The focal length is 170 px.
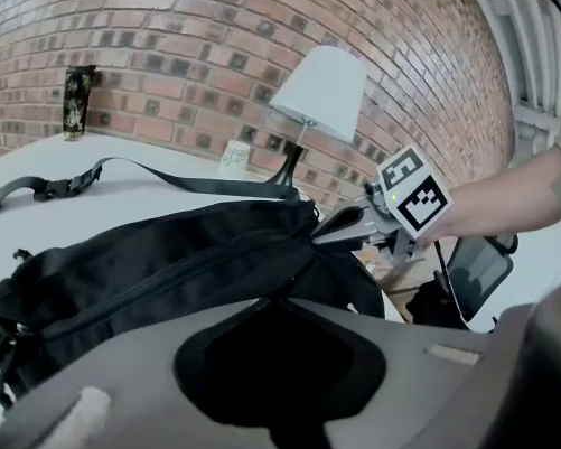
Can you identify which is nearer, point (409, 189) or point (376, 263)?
point (409, 189)

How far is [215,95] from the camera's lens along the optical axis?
36.3 centimetres

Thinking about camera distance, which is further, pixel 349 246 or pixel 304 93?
pixel 304 93

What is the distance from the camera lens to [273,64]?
0.35 m

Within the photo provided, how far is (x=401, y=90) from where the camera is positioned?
448 mm

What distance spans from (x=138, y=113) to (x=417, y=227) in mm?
649

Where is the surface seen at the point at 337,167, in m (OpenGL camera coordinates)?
(0.208, 0.205, -0.580)

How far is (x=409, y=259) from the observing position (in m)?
0.23

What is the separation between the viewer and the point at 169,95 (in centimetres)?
32.6

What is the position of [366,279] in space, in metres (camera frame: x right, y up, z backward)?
(0.115, -0.073, -0.208)

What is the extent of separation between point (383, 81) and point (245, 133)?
0.51 m

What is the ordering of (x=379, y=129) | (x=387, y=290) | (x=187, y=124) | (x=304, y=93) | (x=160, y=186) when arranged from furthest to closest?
1. (x=387, y=290)
2. (x=379, y=129)
3. (x=187, y=124)
4. (x=304, y=93)
5. (x=160, y=186)

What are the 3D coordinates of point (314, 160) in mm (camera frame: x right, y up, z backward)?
(115, 215, -545)

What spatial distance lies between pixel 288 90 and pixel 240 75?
0.18m

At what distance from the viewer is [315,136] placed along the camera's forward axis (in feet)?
1.63

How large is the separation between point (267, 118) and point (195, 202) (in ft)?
1.11

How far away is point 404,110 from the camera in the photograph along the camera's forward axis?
1.633ft

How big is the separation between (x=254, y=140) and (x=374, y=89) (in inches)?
17.57

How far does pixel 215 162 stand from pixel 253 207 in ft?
1.04

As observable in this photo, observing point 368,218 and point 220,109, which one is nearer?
point 368,218

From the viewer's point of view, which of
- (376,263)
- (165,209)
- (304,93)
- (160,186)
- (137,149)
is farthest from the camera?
(376,263)

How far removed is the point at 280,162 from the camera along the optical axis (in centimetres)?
52.2

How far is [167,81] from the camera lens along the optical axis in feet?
0.99
